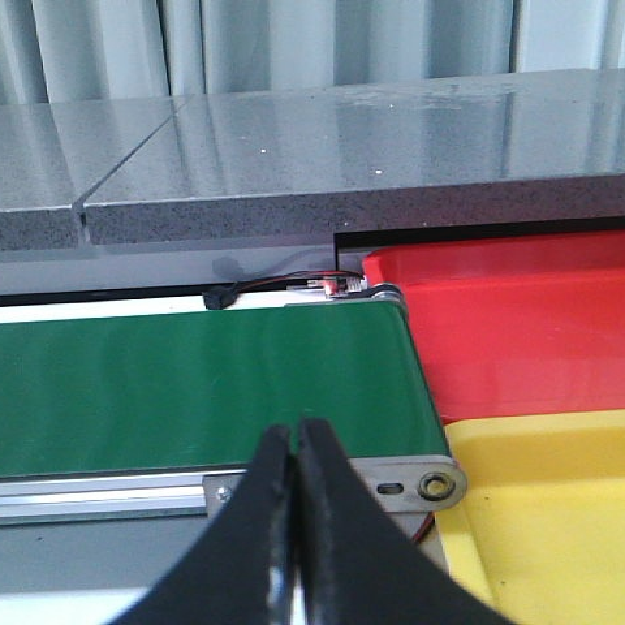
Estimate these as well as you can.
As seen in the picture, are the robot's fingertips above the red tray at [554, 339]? No.
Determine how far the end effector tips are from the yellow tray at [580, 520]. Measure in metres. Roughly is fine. 0.26m, roughly.
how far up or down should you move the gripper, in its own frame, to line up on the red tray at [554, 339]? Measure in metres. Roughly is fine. Shift 0.13m down.
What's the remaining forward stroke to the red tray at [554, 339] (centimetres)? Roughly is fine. About 34cm along the axis.
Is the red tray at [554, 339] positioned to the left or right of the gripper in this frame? Easy: right.
